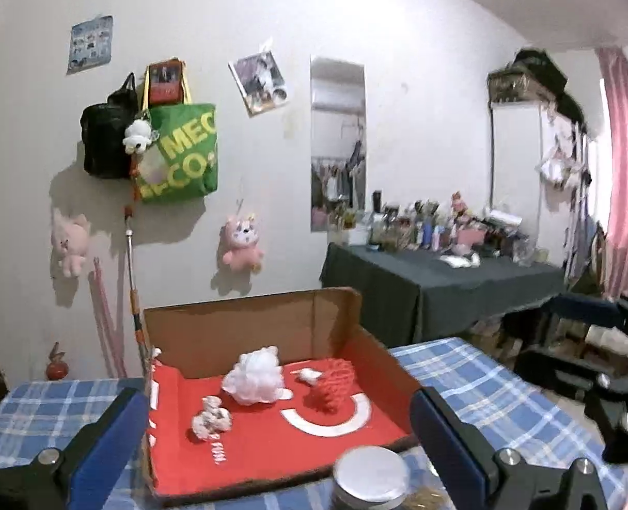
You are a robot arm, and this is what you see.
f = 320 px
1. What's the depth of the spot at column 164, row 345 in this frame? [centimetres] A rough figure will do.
45 centimetres
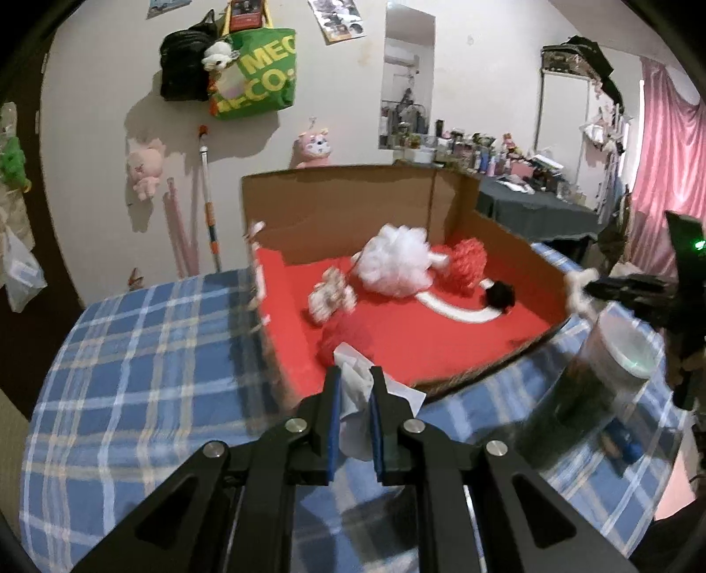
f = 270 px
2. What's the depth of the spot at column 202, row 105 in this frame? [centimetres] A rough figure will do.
75 centimetres
